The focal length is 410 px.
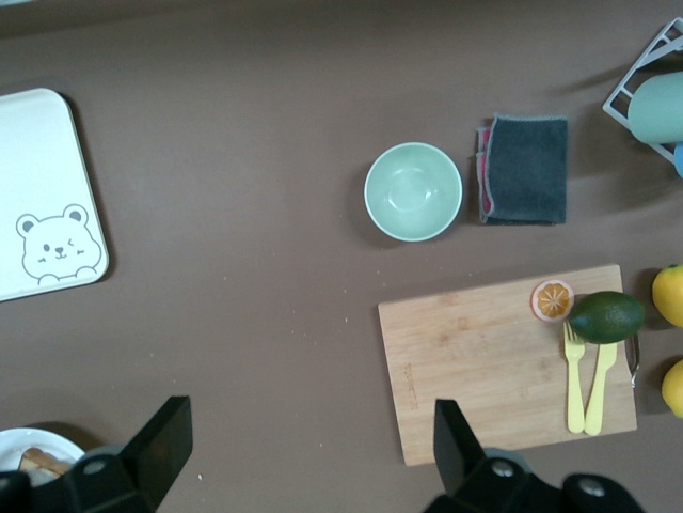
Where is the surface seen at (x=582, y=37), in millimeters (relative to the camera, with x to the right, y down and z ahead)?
(312, -289, 536)

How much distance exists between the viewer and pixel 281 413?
0.599 metres

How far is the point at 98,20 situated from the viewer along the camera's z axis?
0.549 meters

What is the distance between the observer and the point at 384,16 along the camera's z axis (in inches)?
21.25

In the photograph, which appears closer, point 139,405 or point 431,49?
point 431,49

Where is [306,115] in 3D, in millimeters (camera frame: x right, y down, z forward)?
(-50, -192, 555)

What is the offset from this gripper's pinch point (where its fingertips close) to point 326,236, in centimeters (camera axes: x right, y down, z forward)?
(-1.4, -9.0, 40.7)

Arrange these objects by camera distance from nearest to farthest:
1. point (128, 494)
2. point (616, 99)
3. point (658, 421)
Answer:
point (128, 494), point (616, 99), point (658, 421)

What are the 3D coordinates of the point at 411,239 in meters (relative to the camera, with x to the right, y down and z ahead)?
(0.084, -0.023, 0.515)

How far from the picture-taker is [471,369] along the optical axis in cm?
57.0

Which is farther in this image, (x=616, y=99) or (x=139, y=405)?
(x=139, y=405)

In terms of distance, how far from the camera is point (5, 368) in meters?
0.604

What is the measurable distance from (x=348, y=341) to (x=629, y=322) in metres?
0.353

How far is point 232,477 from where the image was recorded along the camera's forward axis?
612 millimetres

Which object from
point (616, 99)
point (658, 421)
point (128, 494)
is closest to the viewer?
point (128, 494)

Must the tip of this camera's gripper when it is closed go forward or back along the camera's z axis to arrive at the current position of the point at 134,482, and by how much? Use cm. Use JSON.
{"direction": "back", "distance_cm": 5.4}

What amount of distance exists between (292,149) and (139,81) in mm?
228

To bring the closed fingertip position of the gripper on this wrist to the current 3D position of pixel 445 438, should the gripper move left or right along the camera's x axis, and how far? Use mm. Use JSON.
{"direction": "right", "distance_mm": 43}

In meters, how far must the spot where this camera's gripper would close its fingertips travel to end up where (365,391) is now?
0.450

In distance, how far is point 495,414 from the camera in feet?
1.889

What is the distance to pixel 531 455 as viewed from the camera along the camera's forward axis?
0.595 meters

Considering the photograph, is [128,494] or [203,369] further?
[203,369]

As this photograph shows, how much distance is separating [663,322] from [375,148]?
0.468m

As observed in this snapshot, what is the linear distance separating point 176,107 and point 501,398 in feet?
1.968

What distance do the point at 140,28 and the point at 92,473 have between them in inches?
24.13

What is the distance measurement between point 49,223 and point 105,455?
59.1 cm

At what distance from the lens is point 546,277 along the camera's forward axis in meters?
0.556
